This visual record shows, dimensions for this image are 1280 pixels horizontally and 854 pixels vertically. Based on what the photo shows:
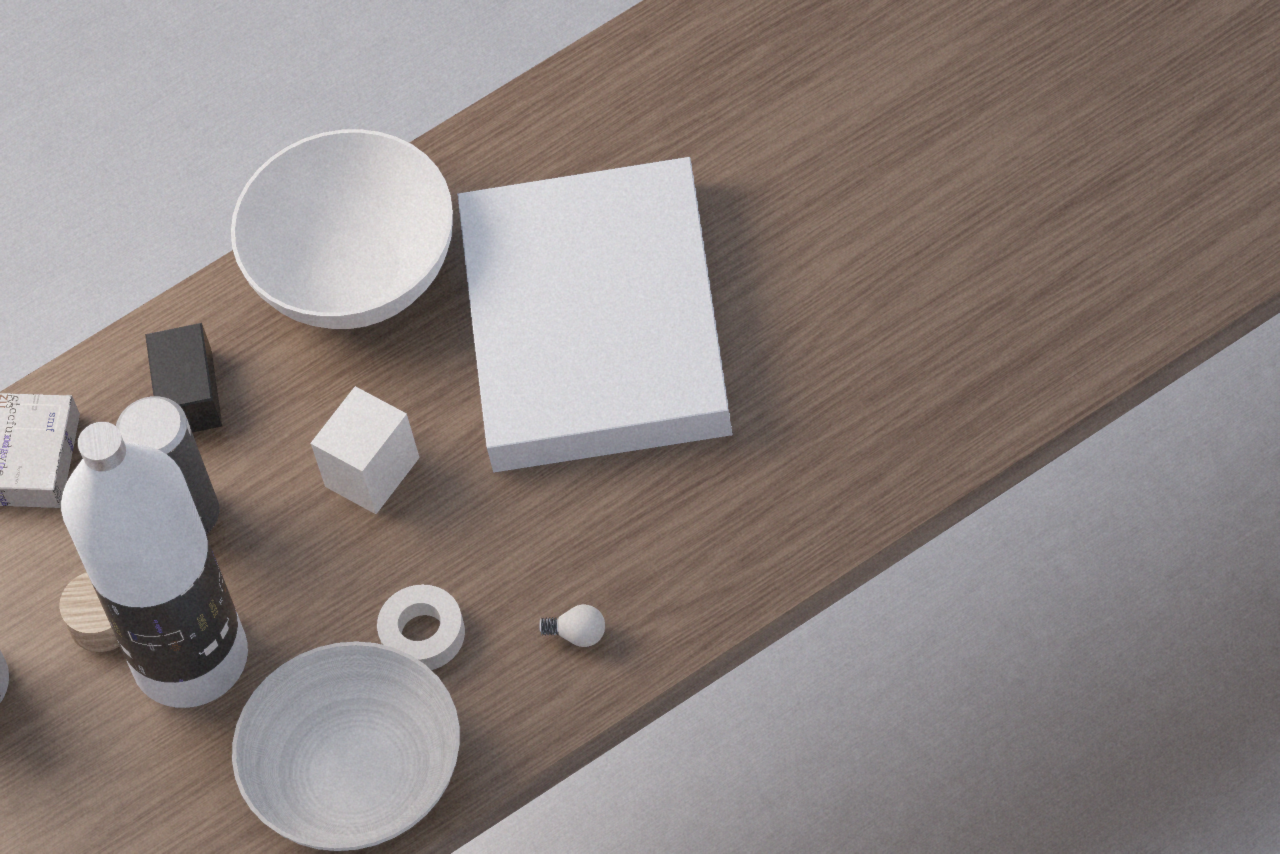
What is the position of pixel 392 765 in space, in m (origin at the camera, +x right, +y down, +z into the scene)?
(-0.179, 0.245, 3.098)

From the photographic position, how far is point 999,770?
376.8 centimetres

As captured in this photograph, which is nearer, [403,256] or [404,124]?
[403,256]

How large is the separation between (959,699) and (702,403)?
28.09 inches

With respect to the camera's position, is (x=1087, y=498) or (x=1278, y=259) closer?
(x=1278, y=259)

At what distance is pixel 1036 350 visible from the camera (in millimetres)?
3225

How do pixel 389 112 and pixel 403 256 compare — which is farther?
pixel 389 112

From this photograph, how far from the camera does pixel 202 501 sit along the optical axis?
3.18m

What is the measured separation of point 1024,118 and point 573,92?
0.36 m

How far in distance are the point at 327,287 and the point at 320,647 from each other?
342 millimetres

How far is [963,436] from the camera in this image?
3193mm

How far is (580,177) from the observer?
330.5 cm

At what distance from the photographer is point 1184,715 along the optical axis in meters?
3.78

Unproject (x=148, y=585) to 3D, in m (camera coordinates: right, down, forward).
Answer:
(-0.343, 0.111, 2.988)

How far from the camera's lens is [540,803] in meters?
3.80

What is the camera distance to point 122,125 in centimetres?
423.2

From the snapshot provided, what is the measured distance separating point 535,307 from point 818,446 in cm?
24.2

